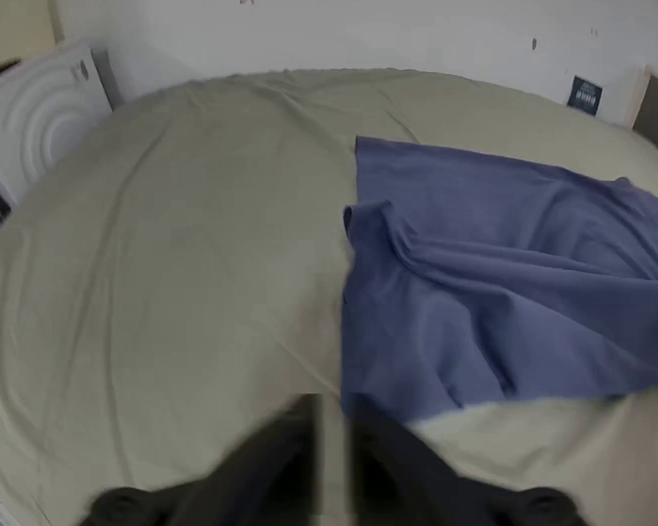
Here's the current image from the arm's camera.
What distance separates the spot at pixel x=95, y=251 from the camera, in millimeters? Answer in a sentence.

The distance from the camera to the spot at pixel x=95, y=251 is 219 mm.

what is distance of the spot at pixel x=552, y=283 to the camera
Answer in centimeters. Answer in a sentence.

Relative to the camera, the spot at pixel x=552, y=283 sits at a depth of 18.9 cm.

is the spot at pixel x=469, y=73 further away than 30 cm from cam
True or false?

True

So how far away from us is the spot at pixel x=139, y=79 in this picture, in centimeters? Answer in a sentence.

The camera is separated from the spot at pixel x=139, y=79 by 54.5 cm.

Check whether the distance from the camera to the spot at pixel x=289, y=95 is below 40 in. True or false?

True

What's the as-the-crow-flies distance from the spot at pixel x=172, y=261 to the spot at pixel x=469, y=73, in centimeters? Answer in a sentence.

A straight line from the spot at pixel x=172, y=261 to the spot at pixel x=469, y=73 would be 106.9 cm long.

